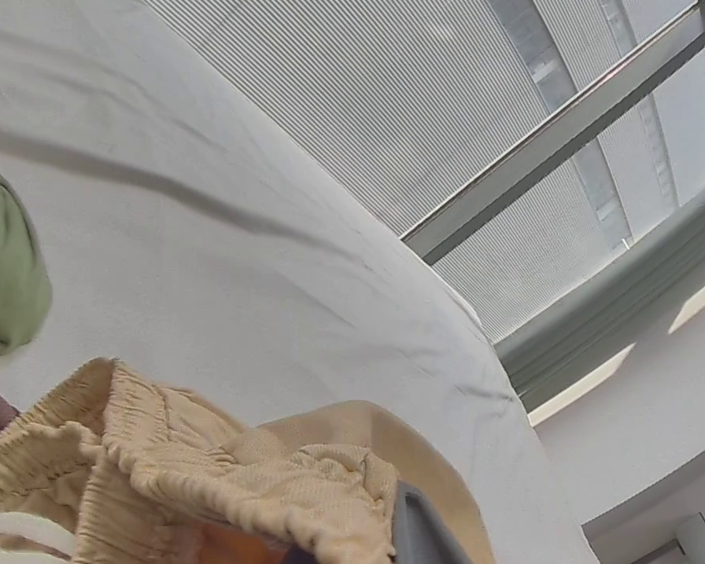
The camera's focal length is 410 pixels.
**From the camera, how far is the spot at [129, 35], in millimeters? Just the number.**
627

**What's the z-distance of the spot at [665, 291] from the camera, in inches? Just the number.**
70

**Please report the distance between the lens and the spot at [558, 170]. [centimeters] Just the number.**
140

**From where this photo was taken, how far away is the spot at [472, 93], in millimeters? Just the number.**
1274

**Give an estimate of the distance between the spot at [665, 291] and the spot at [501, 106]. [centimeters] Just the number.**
137

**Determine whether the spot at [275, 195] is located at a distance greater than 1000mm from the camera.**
Nope.

